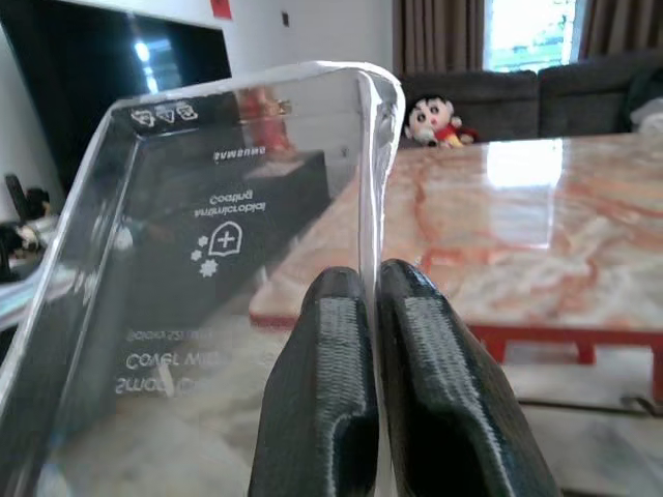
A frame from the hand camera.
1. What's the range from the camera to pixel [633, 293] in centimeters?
~36 centimeters
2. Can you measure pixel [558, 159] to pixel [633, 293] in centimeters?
~59 centimeters
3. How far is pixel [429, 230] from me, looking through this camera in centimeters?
~55 centimeters
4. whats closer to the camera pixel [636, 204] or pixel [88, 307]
pixel [88, 307]
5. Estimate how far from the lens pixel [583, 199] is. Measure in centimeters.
~60 centimeters
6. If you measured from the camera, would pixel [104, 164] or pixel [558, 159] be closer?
pixel [104, 164]
